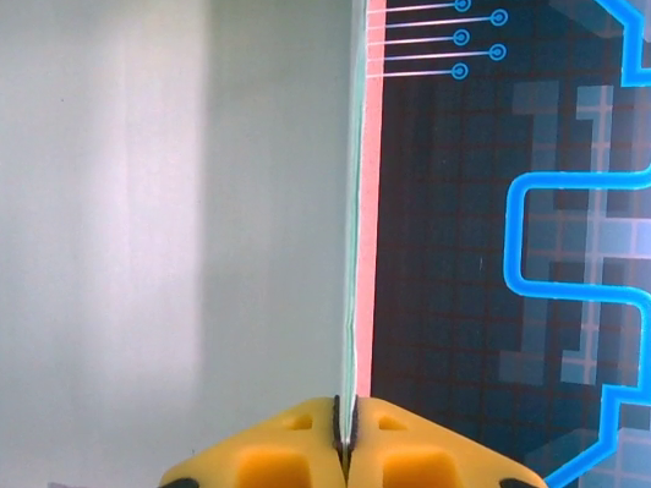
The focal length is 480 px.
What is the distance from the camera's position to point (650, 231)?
46.8 centimetres

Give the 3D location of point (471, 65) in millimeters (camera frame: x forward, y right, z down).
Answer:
(518, 160, -195)

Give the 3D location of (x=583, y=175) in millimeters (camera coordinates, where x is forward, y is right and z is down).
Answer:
(486, 267, -71)

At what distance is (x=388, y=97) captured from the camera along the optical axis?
54.6 centimetres

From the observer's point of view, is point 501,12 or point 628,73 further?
point 501,12

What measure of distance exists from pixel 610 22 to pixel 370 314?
0.394 m

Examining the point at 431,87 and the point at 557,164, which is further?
the point at 431,87

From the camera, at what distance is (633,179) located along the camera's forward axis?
47.2 centimetres

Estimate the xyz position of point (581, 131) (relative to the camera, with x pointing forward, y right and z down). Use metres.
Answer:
(0.486, 0.265, -0.117)

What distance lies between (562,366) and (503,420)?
87 millimetres

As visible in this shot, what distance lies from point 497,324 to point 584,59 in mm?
292

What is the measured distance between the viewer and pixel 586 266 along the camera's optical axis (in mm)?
487

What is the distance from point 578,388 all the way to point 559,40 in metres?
0.365

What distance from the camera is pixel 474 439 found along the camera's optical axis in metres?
0.526

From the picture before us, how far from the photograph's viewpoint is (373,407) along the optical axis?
84 mm

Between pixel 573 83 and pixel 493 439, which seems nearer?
pixel 573 83

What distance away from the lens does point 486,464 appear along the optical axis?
65 millimetres

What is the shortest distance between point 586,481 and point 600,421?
67 millimetres

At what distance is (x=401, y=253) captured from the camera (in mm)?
546

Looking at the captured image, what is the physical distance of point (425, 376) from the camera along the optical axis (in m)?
0.542
